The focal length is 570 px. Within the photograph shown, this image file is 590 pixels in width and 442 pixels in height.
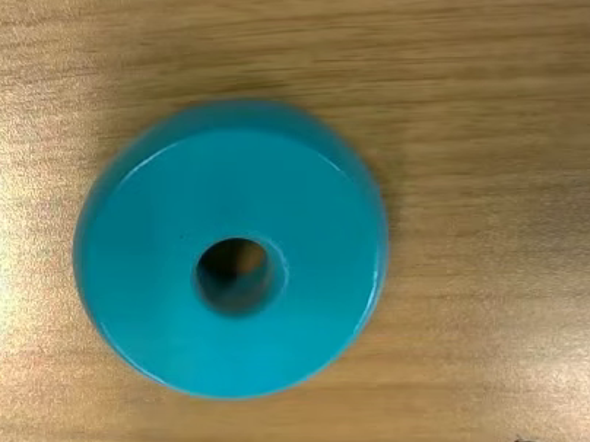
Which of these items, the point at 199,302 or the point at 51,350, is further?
the point at 51,350

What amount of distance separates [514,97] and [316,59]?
0.042 meters

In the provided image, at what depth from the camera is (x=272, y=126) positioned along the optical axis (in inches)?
3.96

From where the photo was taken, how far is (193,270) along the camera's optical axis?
106 mm

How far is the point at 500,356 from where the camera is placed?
14.7 centimetres

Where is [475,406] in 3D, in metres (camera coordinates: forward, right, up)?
(0.152, 0.047, -0.049)

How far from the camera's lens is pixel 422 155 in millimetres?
125

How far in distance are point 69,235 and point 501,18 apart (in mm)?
98

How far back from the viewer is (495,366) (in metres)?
0.148

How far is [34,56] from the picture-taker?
4.18 inches

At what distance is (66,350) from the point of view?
128 mm

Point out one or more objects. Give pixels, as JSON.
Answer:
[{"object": "light blue ring", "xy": [232, 250]}]

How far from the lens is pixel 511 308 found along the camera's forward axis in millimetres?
142

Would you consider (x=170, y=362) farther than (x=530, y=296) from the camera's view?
No

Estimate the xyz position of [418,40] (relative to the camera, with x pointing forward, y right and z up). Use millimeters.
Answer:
(117, 24, 35)

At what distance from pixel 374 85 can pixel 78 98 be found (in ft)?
0.194

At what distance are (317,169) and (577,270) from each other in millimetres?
76
